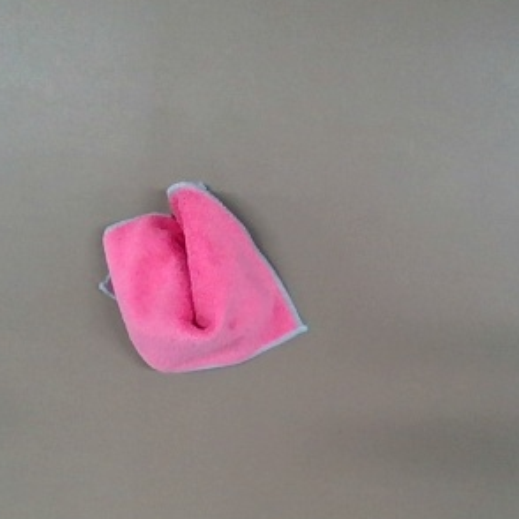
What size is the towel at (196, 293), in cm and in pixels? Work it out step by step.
Real size: about 13.9 cm
Opposite edges: (153, 214), (234, 364)
Size in the image = sqrt((234 - 153)^2 + (364 - 214)^2) = 170 px
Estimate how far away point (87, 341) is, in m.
0.585
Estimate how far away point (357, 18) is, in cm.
52.9
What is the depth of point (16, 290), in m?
0.574
